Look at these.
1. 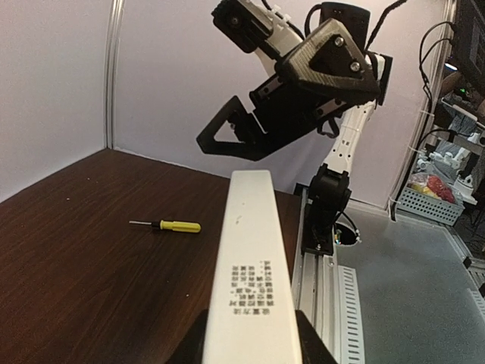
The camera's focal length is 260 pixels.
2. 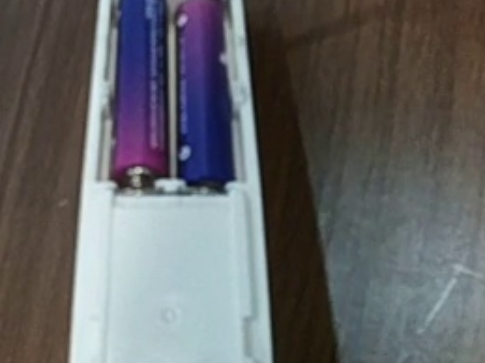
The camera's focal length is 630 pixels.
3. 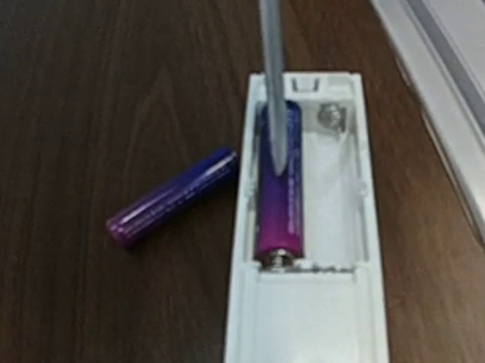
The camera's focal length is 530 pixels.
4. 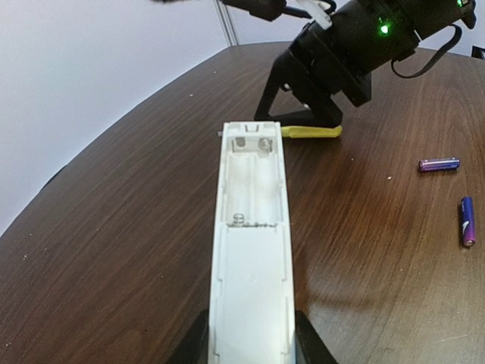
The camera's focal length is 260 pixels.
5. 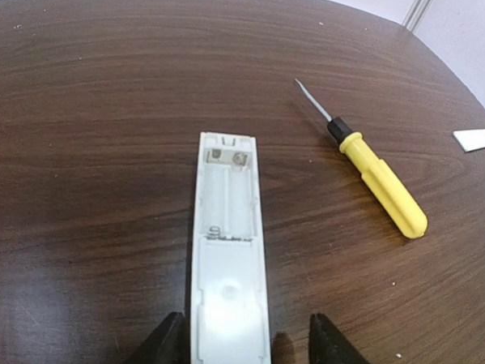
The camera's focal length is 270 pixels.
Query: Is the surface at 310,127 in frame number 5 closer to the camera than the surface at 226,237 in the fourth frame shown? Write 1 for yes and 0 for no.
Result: 0
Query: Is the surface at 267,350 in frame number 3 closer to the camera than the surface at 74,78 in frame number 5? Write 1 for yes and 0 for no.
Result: 1
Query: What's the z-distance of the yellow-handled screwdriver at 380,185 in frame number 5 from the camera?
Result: 16.0 cm
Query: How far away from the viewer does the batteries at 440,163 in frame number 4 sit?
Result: 18.9 cm
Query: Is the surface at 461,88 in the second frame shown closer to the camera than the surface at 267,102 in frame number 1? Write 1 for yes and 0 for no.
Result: 1
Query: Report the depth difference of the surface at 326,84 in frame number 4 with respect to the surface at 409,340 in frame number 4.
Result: 6.0 cm
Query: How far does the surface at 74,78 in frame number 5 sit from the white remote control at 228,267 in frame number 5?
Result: 19.1 cm
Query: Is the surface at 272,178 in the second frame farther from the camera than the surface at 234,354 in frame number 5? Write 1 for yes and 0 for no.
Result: 1
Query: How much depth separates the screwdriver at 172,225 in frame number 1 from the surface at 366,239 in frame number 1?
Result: 8.1 cm
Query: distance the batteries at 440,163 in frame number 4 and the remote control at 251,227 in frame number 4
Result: 20.1 cm
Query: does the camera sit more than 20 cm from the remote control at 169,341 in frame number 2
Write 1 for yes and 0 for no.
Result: 0
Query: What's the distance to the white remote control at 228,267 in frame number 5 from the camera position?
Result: 10.2 cm
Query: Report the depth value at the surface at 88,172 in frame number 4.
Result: 38.0 cm
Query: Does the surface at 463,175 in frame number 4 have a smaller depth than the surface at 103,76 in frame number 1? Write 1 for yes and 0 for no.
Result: 1
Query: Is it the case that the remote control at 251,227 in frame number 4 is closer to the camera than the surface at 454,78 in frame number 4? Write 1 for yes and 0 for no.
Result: 1
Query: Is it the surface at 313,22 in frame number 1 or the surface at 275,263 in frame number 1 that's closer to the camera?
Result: the surface at 275,263 in frame number 1
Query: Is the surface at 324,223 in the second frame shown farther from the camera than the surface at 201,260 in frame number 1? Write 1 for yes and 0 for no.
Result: 0
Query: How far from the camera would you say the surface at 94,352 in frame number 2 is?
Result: 8.6 cm
